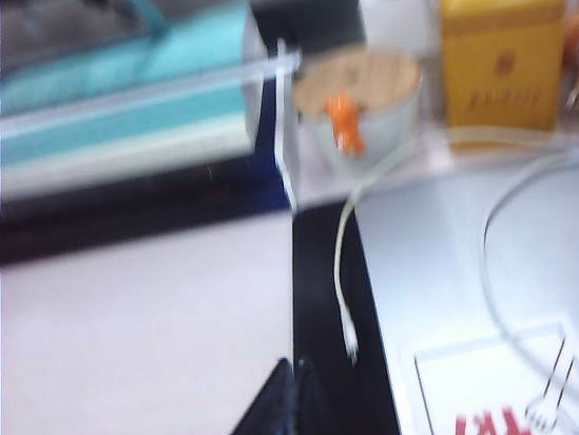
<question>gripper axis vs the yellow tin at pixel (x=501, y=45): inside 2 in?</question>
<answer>No</answer>
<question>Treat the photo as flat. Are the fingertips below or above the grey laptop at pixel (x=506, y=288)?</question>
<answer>Below</answer>
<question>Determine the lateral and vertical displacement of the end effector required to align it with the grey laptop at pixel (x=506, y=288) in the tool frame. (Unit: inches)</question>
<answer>3.9 in to the right, then 4.5 in down</answer>
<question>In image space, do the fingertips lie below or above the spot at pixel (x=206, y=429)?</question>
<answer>Above</answer>
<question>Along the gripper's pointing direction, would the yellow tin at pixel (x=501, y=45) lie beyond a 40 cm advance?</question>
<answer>No</answer>
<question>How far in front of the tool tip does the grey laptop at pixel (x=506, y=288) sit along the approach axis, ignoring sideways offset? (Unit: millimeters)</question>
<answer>142 mm</answer>
